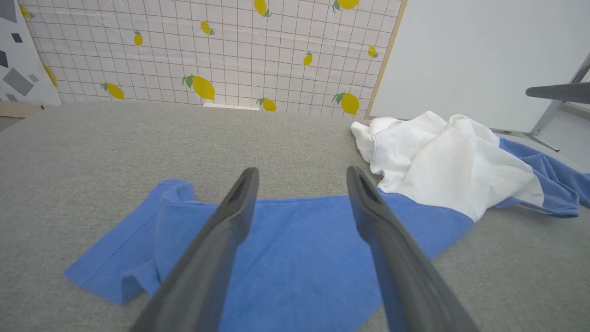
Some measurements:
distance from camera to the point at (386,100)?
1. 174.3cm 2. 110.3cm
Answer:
2
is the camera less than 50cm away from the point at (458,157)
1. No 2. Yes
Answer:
2
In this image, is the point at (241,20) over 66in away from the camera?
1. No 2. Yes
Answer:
1
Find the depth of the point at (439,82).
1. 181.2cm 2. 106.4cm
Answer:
2
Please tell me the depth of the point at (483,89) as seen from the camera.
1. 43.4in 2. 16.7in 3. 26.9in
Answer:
1
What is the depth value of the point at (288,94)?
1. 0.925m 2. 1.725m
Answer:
1
